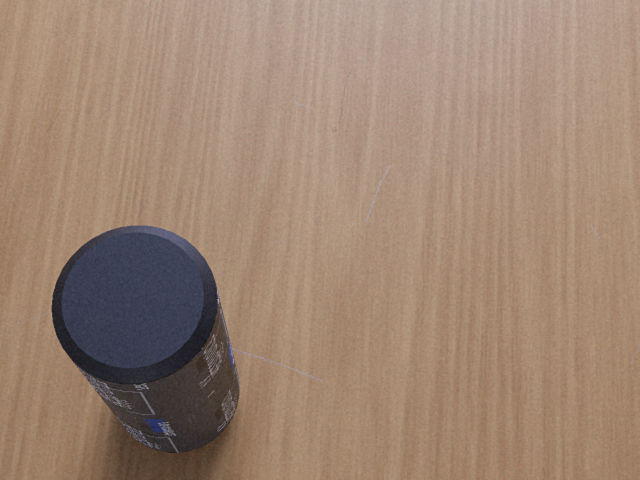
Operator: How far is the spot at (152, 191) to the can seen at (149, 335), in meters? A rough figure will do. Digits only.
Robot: 0.17
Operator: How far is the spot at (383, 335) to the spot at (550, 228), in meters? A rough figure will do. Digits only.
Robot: 0.09
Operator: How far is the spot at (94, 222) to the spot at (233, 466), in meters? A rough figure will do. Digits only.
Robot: 0.13
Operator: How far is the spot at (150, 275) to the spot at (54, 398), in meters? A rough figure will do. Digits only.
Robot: 0.15
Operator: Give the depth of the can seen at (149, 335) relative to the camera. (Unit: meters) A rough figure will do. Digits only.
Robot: 0.36
